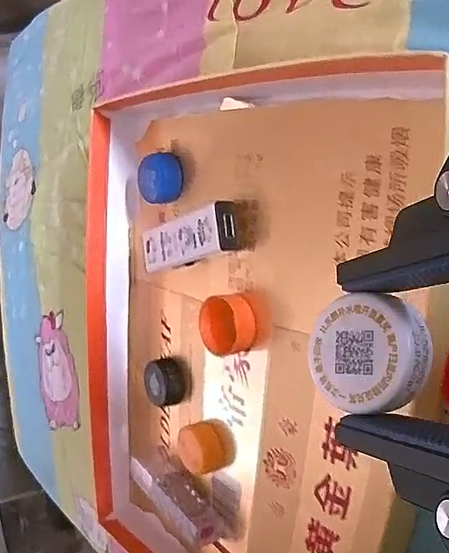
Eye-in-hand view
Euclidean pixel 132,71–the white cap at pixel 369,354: 28 cm
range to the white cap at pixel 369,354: 11 cm
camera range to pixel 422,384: 11 cm
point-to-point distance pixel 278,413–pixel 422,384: 14 cm
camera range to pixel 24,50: 50 cm
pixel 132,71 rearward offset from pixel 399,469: 24 cm
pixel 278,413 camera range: 24 cm
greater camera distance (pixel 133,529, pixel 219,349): Pixel 133,529
